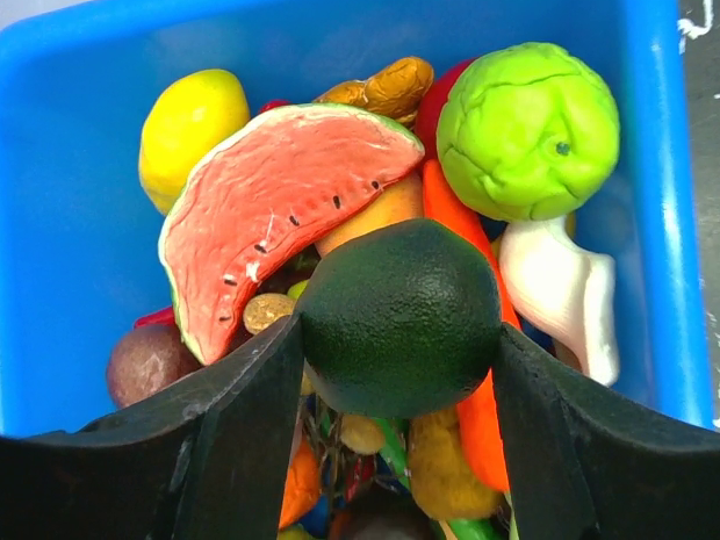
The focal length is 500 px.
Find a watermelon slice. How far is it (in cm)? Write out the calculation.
Location: (271, 192)
Edge pixels: (173, 295), (363, 111)
Span in pixels = √((363 − 173)² + (295 − 111)²) = 264 px
True span ≈ 12.3 cm
Distance = focal length × true span ÷ span in pixels = 500 × 12.3 ÷ 264 = 23.3 cm
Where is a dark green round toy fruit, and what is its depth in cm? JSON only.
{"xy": [400, 317], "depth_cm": 12.0}
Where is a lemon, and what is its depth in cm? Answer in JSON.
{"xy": [191, 121], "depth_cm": 23.7}
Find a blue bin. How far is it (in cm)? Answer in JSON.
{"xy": [27, 227], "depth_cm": 24.1}
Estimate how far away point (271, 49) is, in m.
0.232
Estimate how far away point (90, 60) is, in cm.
23.2
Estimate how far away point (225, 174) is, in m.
0.217
